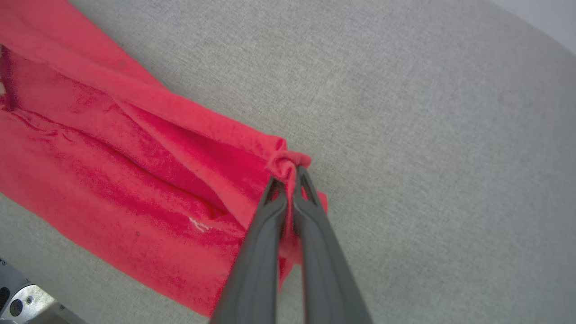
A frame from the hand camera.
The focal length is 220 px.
(1) Please report the distance between the lens and pixel [428, 244]. (Unit: centimeters) No need to be exact.
Solution: 18
(2) Please report the distance between the lens and pixel [161, 30]. (Unit: centimeters) No need to be exact.
Solution: 19
(3) For this image, determine the depth of pixel [441, 36]. (Unit: centimeters) No need to be exact.
Solution: 22
(4) what depth is pixel [488, 173] at
(Unit: centimeters) No need to be exact.
Solution: 19
(5) Quick one: depth of pixel [415, 184]? (Unit: centimeters) No need to be exact.
Solution: 19
(6) i need the depth for pixel [41, 154]
(Unit: centimeters) No need to be exact.
Solution: 17
(7) How much distance separates the camera from pixel [523, 310]? (Unit: centimeters) No need to be exact.
Solution: 18
(8) Work out how far pixel [523, 310] is from pixel [41, 154]. (Unit: centimeters) No need to be exact.
Solution: 43
